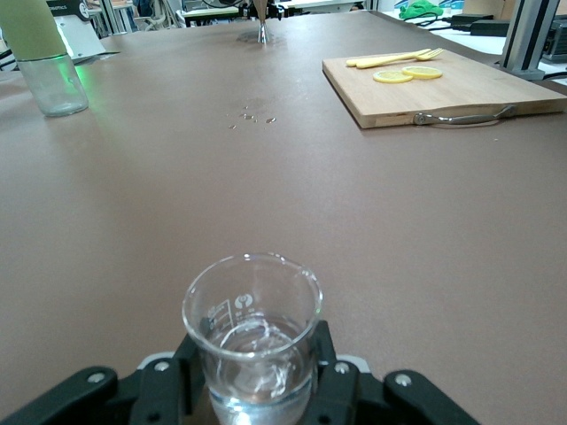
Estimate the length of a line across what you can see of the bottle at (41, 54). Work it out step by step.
True size ≈ 7.0 cm
Edge pixels: (18, 65), (64, 45)
Size in pixels = √((64 - 18)² + (65 - 45)²) = 50 px
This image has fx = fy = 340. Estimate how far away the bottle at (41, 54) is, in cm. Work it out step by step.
Distance = focal length · true size / size in pixels = 340 · 7.0 / 50 = 47.6 cm
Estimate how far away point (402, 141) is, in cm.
35.9
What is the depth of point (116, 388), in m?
0.108
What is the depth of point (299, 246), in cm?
23.1
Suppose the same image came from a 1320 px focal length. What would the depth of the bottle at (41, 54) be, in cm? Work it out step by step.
Distance = focal length · true size / size in pixels = 1320 · 7.0 / 50 = 184.8 cm
